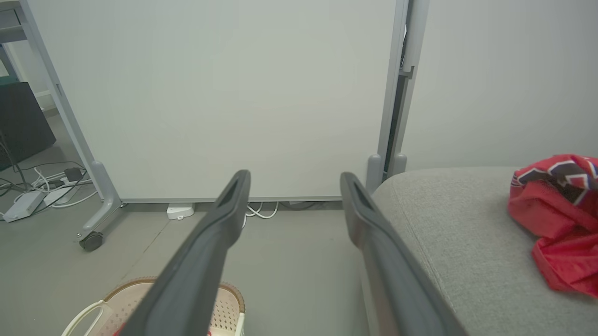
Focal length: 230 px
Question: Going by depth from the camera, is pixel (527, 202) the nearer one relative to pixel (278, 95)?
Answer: yes

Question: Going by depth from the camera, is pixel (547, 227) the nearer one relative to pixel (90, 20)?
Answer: yes

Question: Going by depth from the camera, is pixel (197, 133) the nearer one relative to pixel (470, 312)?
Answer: no

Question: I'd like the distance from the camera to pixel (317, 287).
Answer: Roughly 59.7 cm from the viewpoint.

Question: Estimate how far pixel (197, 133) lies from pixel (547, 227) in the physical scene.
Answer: Just about 76.3 cm.

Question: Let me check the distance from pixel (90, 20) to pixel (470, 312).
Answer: Around 94.3 cm, point to point.

